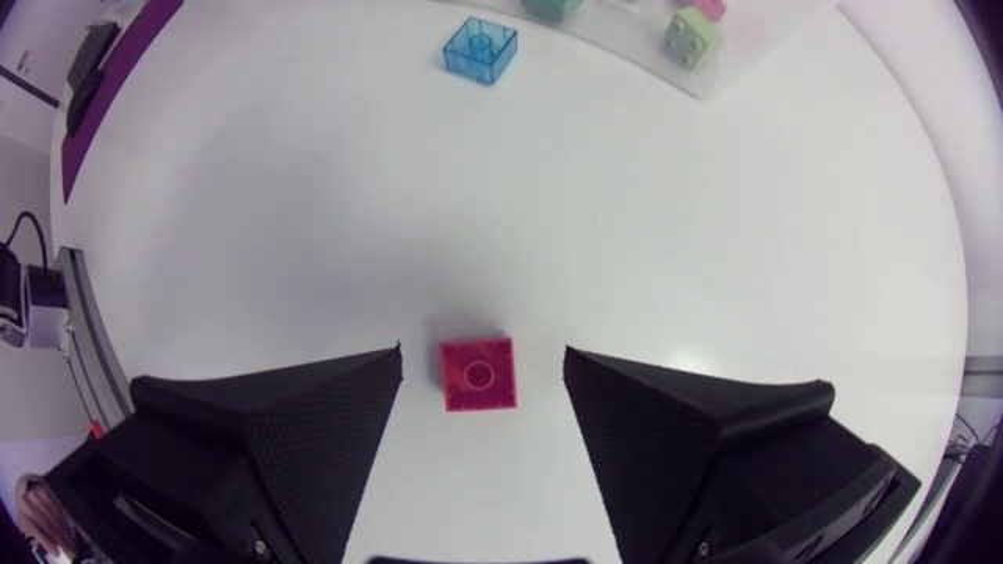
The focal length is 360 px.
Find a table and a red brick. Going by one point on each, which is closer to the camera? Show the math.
Table: pixel (707, 235), depth: about 17.3 cm
Red brick: pixel (477, 376), depth: about 15.2 cm
Comparison: 15.2 < 17.3
Closer to the camera: red brick
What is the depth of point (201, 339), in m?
0.18
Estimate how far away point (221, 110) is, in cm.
20.5
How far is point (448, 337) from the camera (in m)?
0.17
